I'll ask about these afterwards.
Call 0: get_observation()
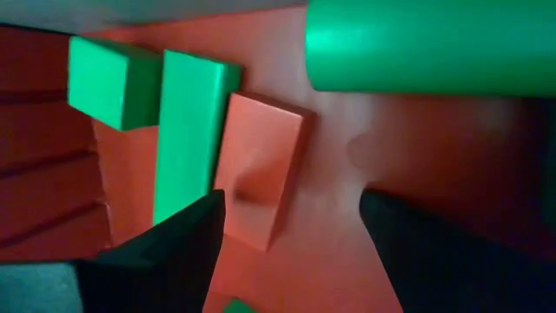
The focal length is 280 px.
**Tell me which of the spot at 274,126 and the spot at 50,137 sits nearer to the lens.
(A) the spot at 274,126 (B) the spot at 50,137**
(A) the spot at 274,126

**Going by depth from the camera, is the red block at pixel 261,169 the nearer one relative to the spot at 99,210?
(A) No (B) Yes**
(B) Yes

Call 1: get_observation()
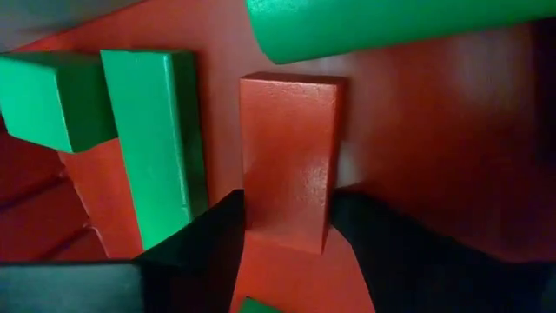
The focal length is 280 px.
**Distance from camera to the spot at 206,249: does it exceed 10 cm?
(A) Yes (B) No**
(B) No

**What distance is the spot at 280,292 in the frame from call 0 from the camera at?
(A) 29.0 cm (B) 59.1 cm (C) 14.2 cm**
(C) 14.2 cm

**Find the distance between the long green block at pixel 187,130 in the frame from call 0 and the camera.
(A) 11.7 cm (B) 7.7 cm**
(A) 11.7 cm

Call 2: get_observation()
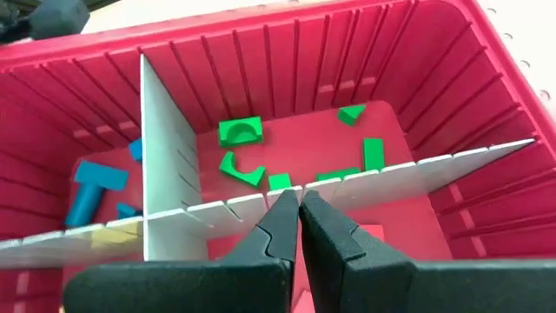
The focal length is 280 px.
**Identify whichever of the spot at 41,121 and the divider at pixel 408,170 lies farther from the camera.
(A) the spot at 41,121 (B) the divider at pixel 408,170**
(A) the spot at 41,121

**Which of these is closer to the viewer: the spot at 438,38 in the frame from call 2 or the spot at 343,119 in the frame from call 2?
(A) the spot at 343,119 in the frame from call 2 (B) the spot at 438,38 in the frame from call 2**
(B) the spot at 438,38 in the frame from call 2

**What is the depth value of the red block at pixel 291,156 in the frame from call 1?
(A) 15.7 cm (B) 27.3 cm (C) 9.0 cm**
(C) 9.0 cm

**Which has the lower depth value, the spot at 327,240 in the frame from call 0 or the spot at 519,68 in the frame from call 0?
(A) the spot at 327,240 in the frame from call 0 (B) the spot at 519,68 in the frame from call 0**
(B) the spot at 519,68 in the frame from call 0

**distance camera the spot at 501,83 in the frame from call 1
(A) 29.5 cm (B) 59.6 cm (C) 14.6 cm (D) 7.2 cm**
(D) 7.2 cm

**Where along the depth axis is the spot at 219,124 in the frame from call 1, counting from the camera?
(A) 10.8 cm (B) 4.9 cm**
(A) 10.8 cm

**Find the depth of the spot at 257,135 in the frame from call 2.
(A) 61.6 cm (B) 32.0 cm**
(B) 32.0 cm

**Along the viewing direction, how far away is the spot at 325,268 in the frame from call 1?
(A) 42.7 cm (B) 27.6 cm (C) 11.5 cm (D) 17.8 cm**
(C) 11.5 cm

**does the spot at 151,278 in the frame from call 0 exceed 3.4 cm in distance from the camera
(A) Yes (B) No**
(A) Yes

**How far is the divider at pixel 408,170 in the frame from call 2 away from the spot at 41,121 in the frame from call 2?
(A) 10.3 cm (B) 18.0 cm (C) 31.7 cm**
(C) 31.7 cm

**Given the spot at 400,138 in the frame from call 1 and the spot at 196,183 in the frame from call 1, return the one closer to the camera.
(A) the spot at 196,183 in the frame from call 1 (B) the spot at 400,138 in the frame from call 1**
(B) the spot at 400,138 in the frame from call 1

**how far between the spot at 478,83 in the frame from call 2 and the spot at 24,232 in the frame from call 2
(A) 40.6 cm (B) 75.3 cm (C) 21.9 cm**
(A) 40.6 cm

